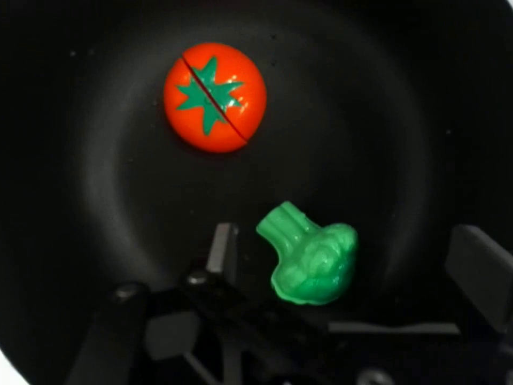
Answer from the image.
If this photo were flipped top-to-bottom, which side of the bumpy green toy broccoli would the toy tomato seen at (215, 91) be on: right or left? left
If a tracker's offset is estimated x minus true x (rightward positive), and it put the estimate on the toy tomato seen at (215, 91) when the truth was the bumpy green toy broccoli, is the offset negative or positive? negative
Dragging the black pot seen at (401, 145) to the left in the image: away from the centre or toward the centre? toward the centre
